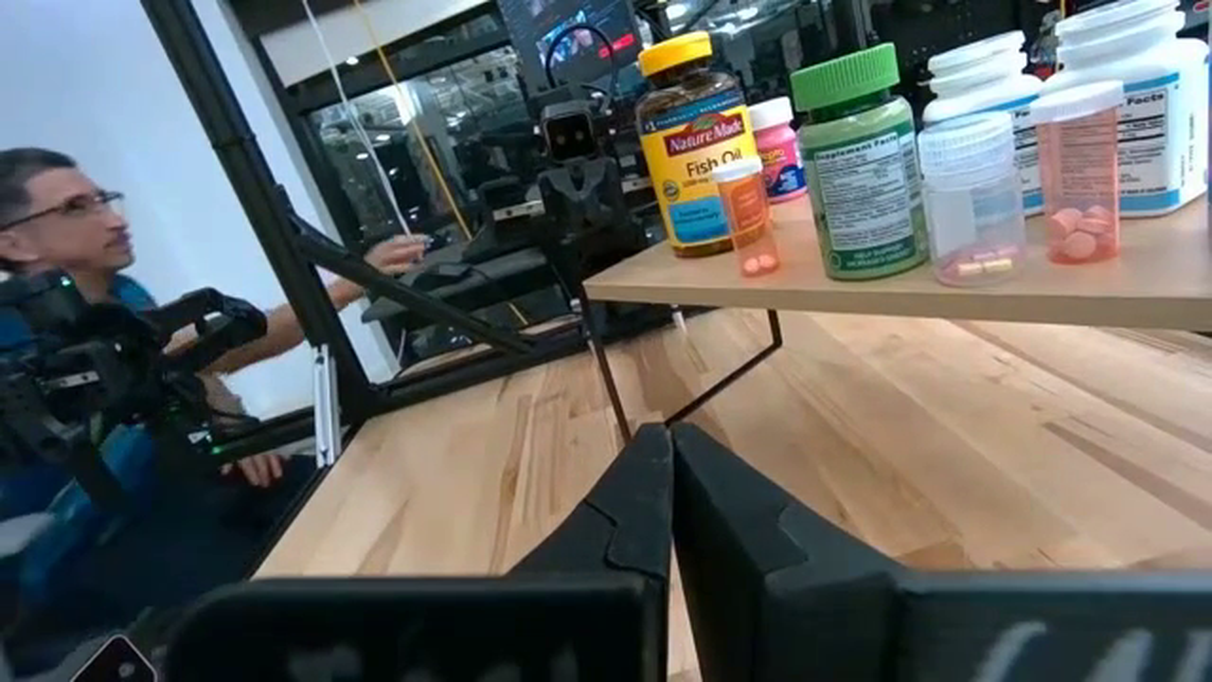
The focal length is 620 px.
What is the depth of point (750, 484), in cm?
7.9
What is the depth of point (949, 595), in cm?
3.5
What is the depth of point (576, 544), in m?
0.06
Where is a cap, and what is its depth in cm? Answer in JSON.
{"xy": [856, 74], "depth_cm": 25.8}
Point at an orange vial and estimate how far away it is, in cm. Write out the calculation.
Position in the image: (1074, 114)
Edge pixels: (1076, 88), (1076, 262)
Size in the image = 262 - 88 = 174 px
Physical size ≈ 6.3 cm
Distance = focal length * physical size / size in the image = 620 * 6.3 / 174 = 22.4 cm
